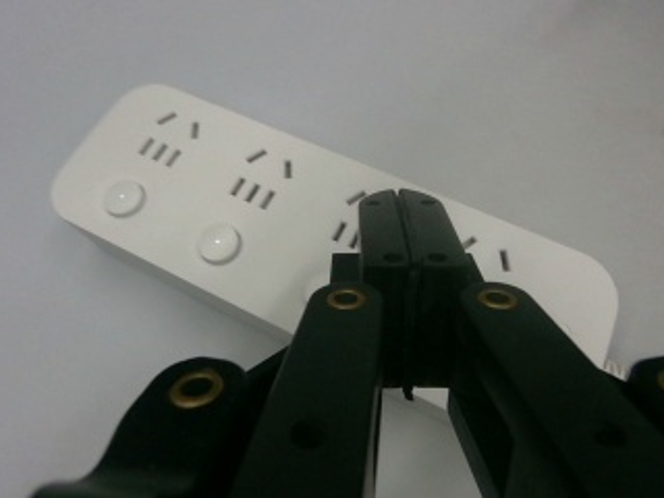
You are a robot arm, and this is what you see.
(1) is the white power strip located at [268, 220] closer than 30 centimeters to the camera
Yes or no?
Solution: yes
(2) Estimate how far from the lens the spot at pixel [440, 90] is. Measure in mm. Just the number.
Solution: 214
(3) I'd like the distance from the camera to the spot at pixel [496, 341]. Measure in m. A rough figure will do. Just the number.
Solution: 0.06
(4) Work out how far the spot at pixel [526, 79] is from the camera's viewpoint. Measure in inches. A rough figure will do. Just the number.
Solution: 8
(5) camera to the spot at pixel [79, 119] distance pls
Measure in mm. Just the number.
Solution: 229
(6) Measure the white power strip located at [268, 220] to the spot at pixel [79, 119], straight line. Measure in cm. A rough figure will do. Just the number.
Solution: 13
